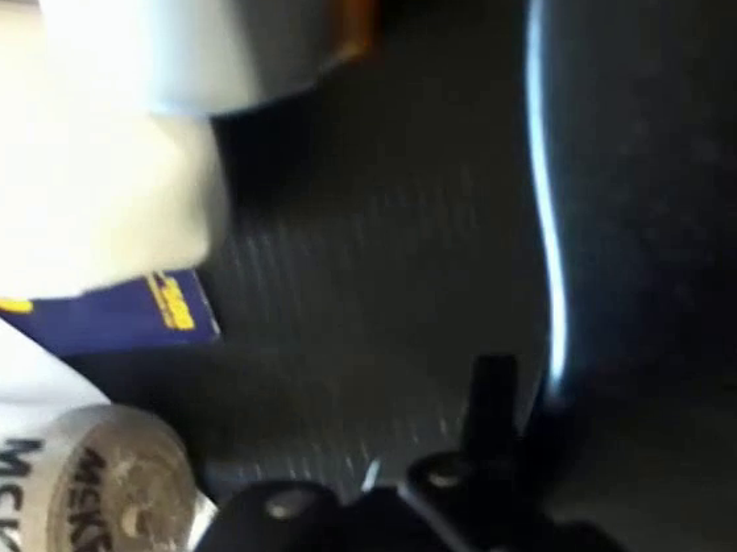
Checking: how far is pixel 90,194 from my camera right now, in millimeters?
About 192 millimeters.

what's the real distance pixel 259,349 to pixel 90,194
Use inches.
I'd say 2.3 inches.

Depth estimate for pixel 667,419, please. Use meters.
Roughly 0.132 meters from the viewpoint.

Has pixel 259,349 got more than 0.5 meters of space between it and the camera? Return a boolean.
false

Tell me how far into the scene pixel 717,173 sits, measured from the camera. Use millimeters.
Looks like 116 millimeters.

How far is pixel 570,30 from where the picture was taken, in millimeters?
I'd estimate 115 millimeters.

